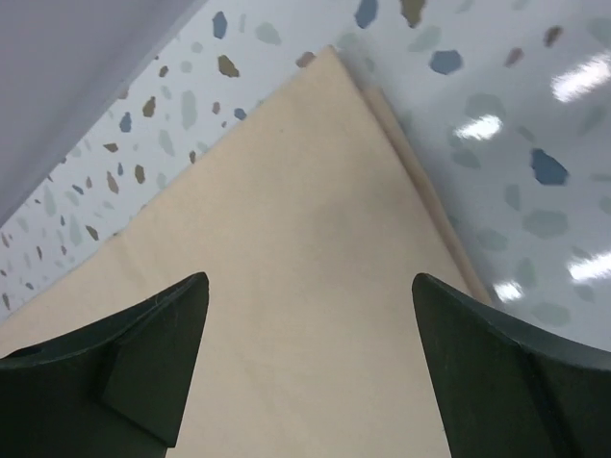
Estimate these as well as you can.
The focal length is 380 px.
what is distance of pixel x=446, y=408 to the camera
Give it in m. Around 0.111 meters.
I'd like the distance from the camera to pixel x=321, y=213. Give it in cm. The depth is 24.7 centimeters.
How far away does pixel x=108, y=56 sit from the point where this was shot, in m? It's about 0.287 meters away.
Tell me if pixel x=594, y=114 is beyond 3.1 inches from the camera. yes
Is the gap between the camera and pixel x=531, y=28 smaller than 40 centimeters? yes
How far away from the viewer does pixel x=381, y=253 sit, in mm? Approximately 235 millimeters.
